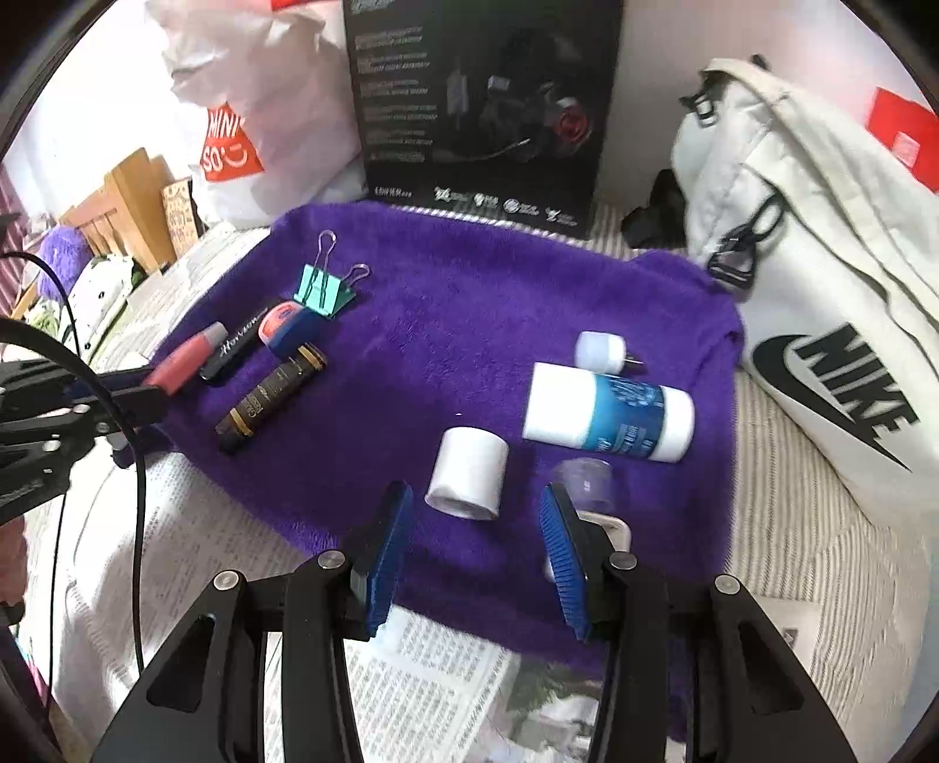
(1) Hey, how wide's the white paper roll at <468, 478>?
1. 0.016 m
2. 0.006 m
3. 0.010 m
4. 0.028 m
Solution: 4.
(2) quick check: the white paper roll at <468, 478> or the purple towel at <438, 343> closer to cam?
1. the purple towel
2. the white paper roll
Solution: 2.
(3) Between the white paper roll at <468, 478> and the purple towel at <438, 343>, what's the distance?
1. 0.095 m
2. 0.142 m
Solution: 1.
